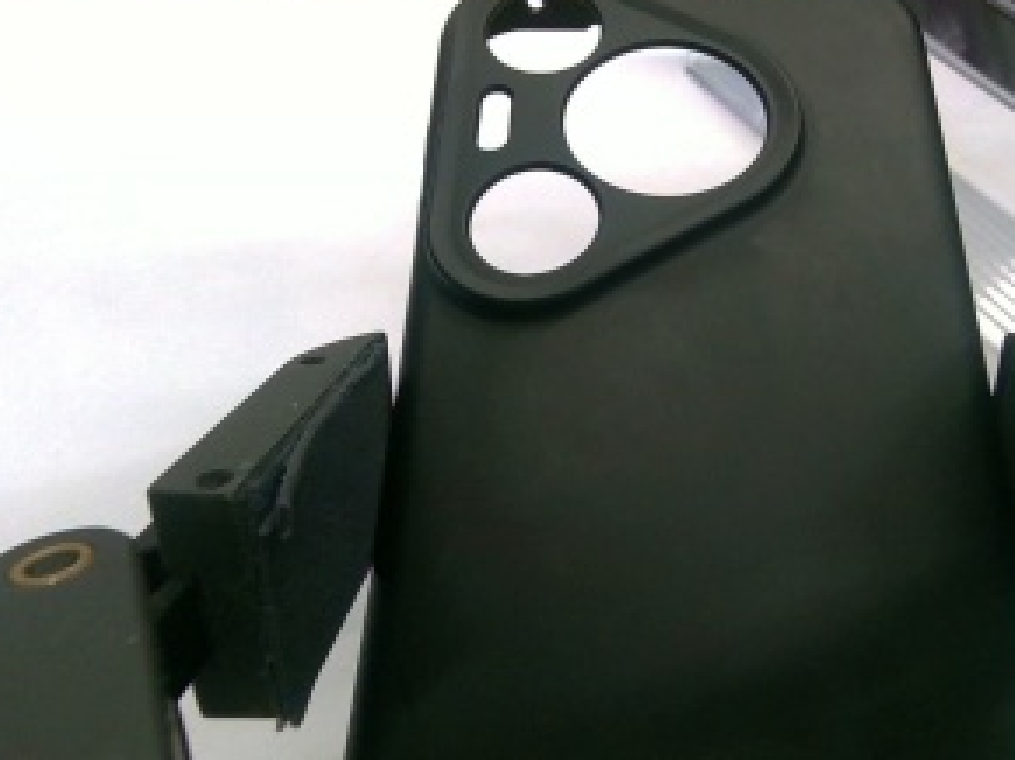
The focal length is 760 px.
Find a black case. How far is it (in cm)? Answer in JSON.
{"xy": [701, 590], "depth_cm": 7.9}
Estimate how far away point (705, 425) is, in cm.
8.5
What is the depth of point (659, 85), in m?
0.355
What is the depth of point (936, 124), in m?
0.104
